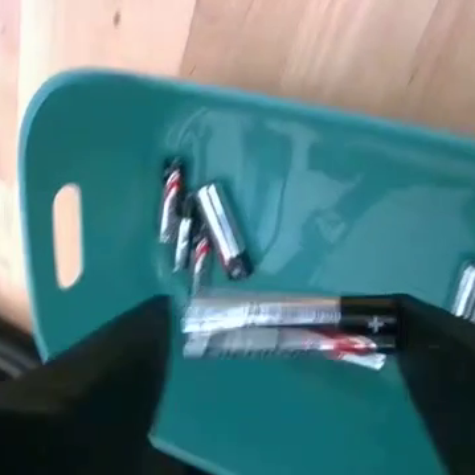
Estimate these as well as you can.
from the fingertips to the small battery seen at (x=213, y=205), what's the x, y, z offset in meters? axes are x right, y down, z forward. (-0.024, -0.037, 0.101)
